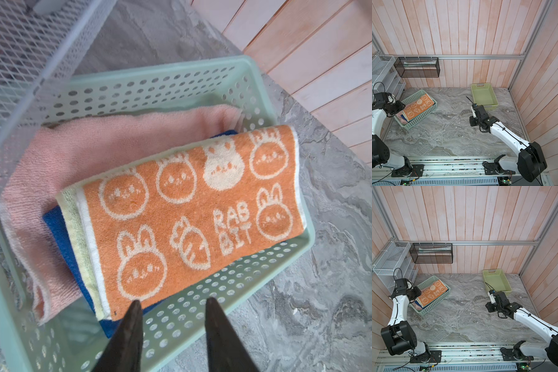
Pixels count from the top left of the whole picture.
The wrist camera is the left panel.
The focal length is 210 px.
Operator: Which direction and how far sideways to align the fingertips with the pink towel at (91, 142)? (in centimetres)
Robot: The left/right displacement of the pink towel at (91, 142) relative to the tool tip is 9.1 centimetres to the left.
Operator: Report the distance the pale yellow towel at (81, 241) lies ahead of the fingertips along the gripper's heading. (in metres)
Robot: Projected onto the approach axis, the distance from the fingertips to the pale yellow towel at (81, 241) comes to 0.091 metres.
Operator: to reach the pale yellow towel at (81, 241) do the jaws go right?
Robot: no
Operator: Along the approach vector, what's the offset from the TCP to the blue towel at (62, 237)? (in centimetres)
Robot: The remaining forward travel before the fingers are even with the blue towel at (62, 237) is 10.0 centimetres.
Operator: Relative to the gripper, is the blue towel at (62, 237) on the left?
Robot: yes
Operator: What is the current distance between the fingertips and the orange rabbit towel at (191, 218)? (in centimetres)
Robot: Distance from the claw tips to the orange rabbit towel at (191, 218) is estimated at 14.1 centimetres.
